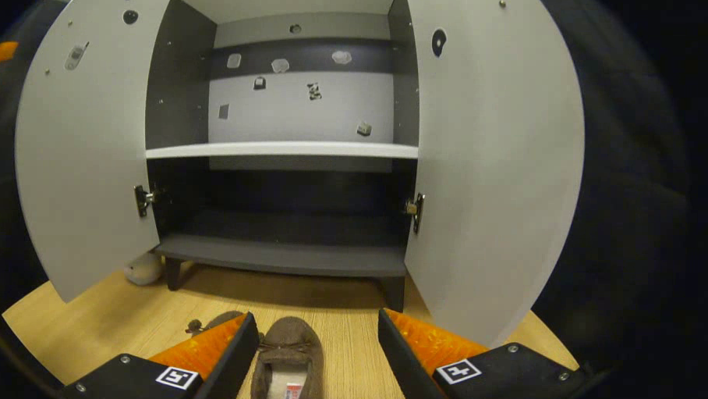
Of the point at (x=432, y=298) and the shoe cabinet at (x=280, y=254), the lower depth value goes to the point at (x=432, y=298).
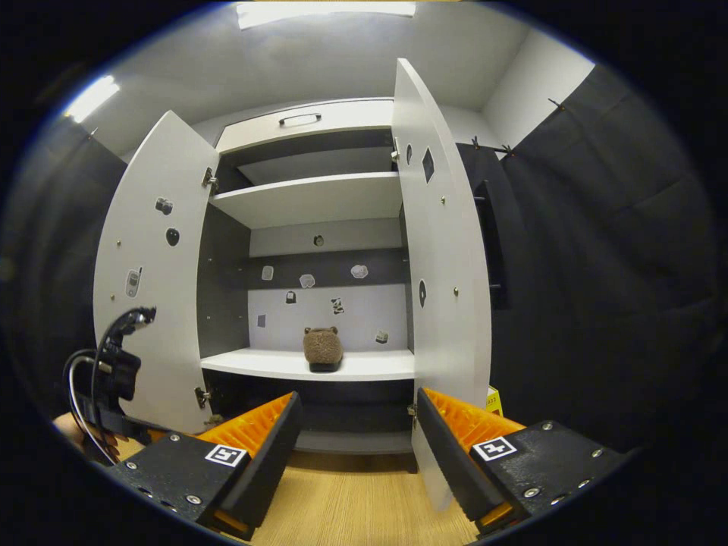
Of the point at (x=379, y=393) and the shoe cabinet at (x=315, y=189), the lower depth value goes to the shoe cabinet at (x=315, y=189).
